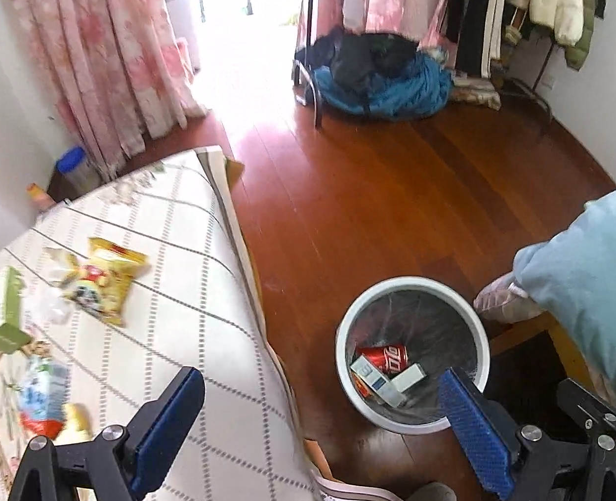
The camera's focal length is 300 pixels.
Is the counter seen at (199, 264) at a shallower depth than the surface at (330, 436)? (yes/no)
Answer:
yes
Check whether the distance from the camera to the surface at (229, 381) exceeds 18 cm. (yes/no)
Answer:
yes
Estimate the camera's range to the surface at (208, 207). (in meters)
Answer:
Looks like 0.349 m.
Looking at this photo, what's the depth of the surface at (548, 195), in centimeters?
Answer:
95.2 cm from the camera.
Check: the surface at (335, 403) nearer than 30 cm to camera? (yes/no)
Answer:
no
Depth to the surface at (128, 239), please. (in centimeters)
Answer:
Maybe 32.0 cm.
